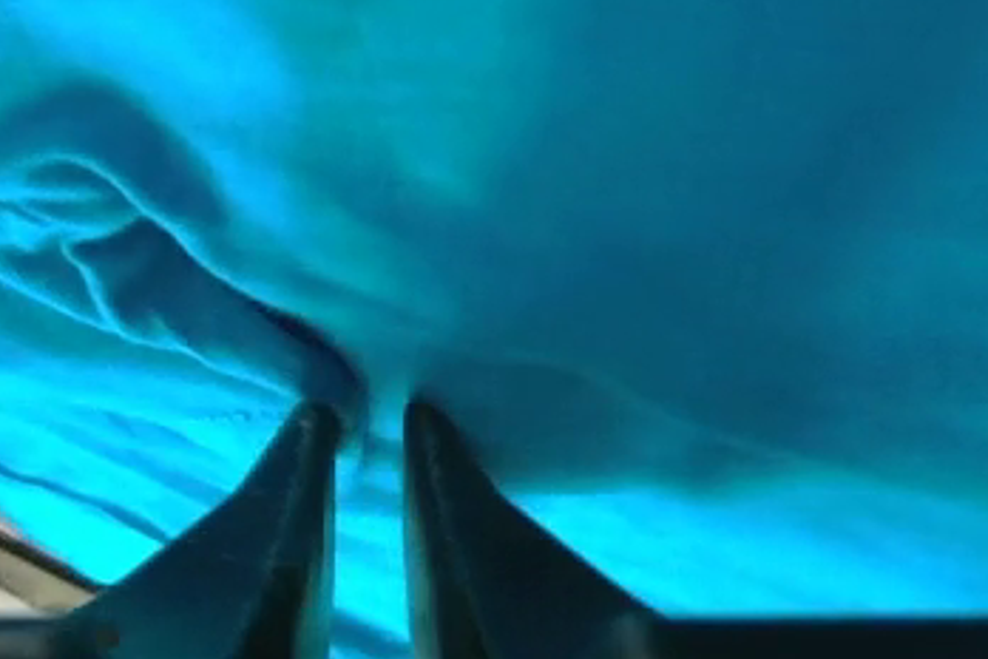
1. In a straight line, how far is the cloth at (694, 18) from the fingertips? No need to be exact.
About 0.09 metres
